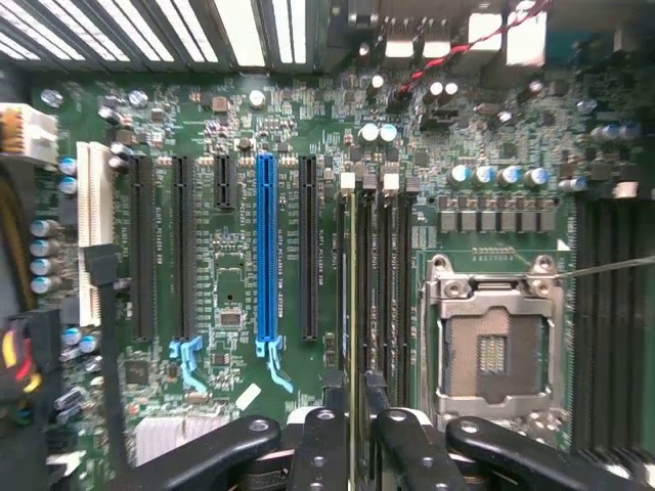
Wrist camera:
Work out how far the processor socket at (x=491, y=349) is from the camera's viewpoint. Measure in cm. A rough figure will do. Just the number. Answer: 21
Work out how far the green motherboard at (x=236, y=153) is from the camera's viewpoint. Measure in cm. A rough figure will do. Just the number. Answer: 20
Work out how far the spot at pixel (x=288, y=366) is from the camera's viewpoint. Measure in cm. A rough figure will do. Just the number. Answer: 21
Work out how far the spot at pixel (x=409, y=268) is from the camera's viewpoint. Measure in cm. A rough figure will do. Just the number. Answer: 20
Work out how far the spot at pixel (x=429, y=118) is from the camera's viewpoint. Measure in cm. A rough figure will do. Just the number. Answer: 19
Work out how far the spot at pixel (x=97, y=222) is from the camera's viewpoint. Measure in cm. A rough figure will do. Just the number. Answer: 19
